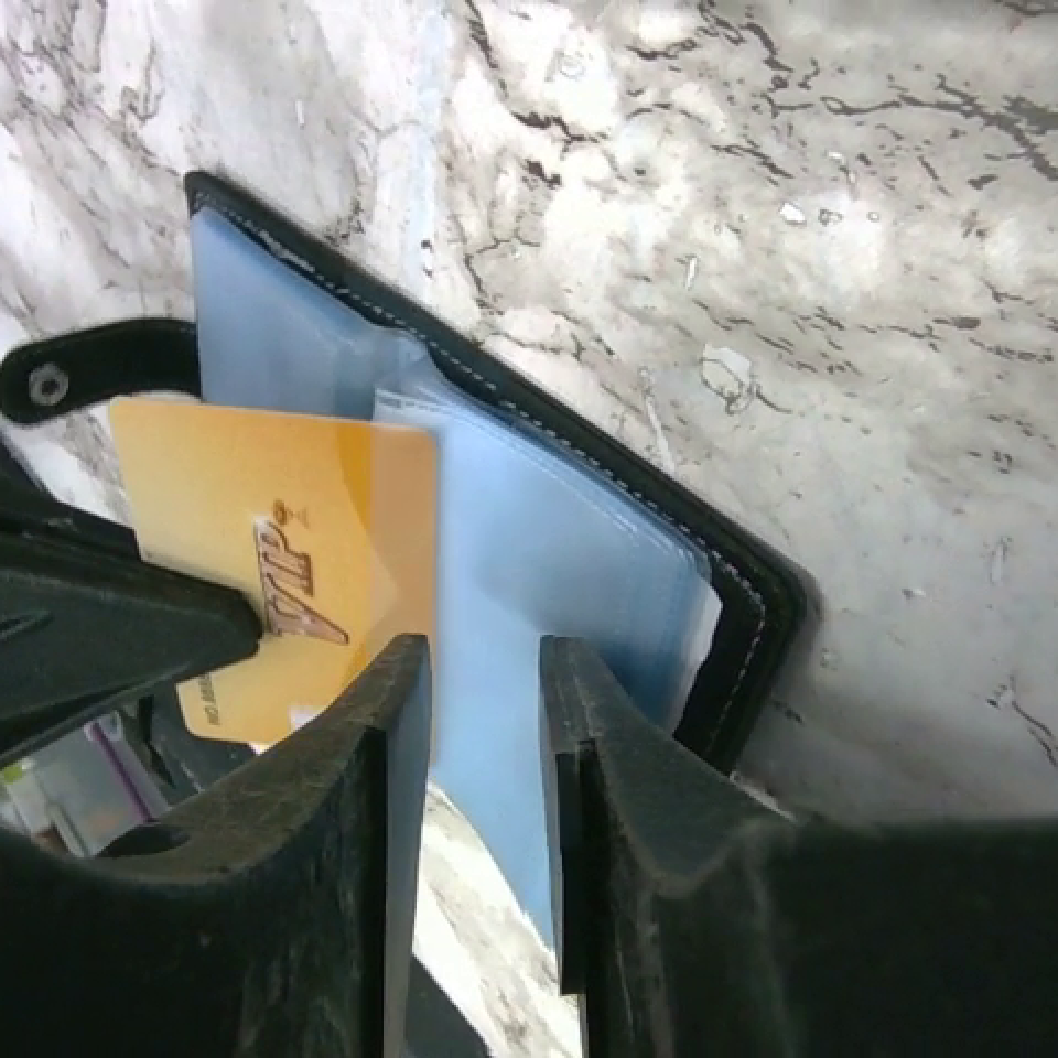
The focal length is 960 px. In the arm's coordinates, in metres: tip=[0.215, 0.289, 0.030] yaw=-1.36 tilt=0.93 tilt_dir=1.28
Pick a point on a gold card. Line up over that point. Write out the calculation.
Gold card: pixel (281, 501)
Going straight down, the gripper lands at: (532, 631)
Offset right in the picture ≈ -0.042 m
Offset up in the picture ≈ 0.015 m
Picture right, in the arm's axes = (cos(yaw), sin(yaw)) = (cos(-1.36), sin(-1.36)) = (0.209, -0.978)
Picture up, in the arm's axes = (-sin(yaw), cos(yaw)) = (0.978, 0.209)
Move = offset right × picture right + offset up × picture up = -0.042 × (0.209, -0.978) + 0.015 × (0.978, 0.209) = (0.006, 0.044) m
Target = tip + move = (0.215, 0.289) + (0.006, 0.044) = (0.221, 0.333) m
Distance to move = √(0.006² + 0.044²) = 0.044 m
Lined up to begin with (within 0.02 m)? 0.044 ≥ 0.02, so no
